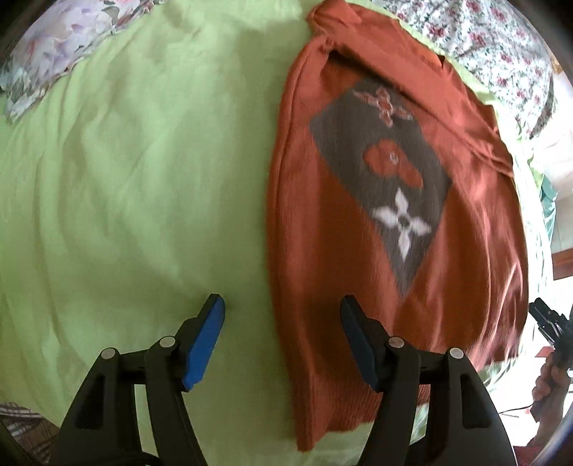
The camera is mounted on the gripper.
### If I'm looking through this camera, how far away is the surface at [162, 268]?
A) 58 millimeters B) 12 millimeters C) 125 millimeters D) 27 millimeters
C) 125 millimeters

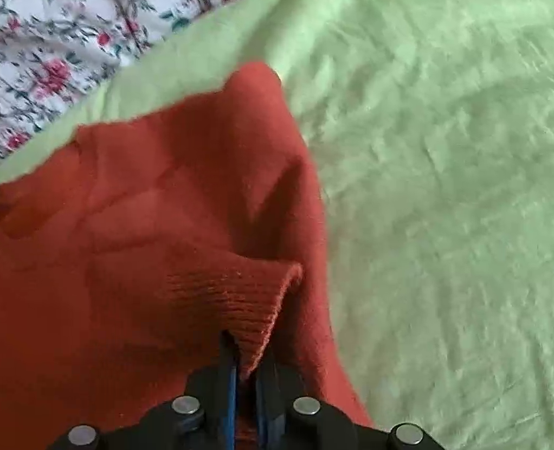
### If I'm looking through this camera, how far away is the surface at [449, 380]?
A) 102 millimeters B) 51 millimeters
A) 102 millimeters

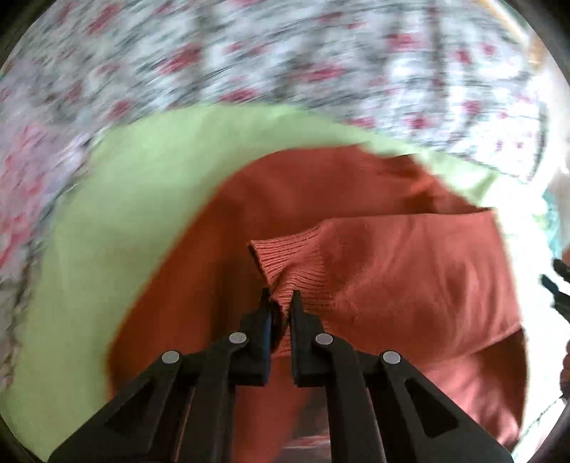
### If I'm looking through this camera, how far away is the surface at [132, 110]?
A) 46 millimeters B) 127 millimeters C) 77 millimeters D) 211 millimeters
D) 211 millimeters

